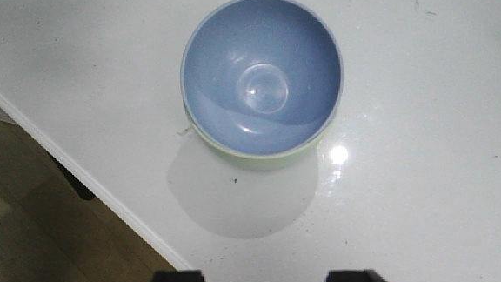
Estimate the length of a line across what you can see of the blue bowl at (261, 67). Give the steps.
Physical size: about 13.1 cm
Edge pixels: (181, 77), (341, 77)
Apparent size = 341 - 181 = 160 px
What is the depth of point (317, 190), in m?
0.386
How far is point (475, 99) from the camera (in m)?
0.429
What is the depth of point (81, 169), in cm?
40.2
